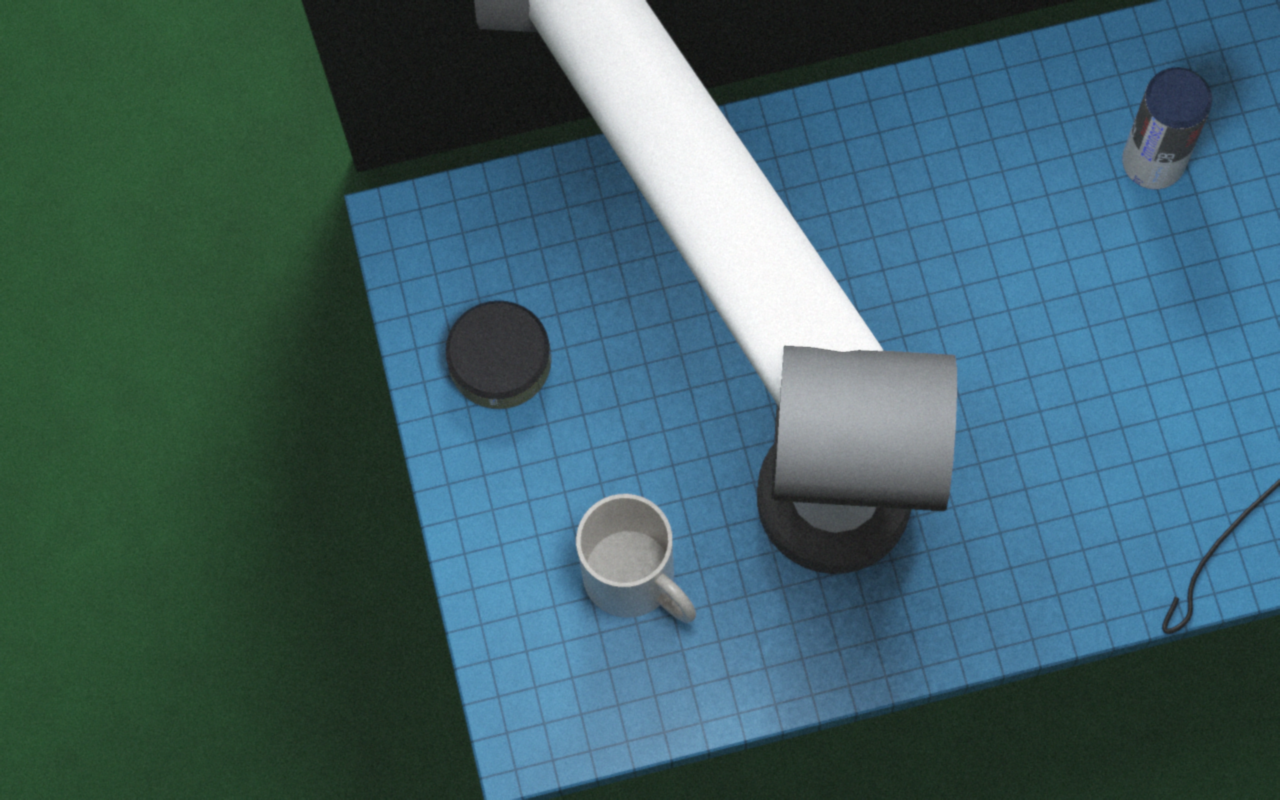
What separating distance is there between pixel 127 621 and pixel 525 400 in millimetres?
890

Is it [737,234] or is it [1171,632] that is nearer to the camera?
[737,234]

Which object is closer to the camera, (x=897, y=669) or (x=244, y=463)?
(x=897, y=669)

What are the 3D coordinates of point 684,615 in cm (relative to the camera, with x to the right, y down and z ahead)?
(3.4, 16.7, 208.0)

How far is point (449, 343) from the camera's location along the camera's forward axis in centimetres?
218.5

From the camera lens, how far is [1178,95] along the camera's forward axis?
2.13m

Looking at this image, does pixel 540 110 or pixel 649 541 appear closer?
pixel 649 541

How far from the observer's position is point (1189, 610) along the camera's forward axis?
213.2 cm

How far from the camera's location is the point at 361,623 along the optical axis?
290.9 centimetres

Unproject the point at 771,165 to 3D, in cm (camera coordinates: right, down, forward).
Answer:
(11.1, -19.8, 226.3)

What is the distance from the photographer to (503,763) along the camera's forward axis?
2.11 m

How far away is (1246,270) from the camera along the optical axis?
222.4cm

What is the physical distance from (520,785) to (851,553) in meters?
0.32

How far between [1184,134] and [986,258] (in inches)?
7.78

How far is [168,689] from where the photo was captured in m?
2.89

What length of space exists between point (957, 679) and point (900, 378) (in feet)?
1.97

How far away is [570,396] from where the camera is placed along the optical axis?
2.21 m
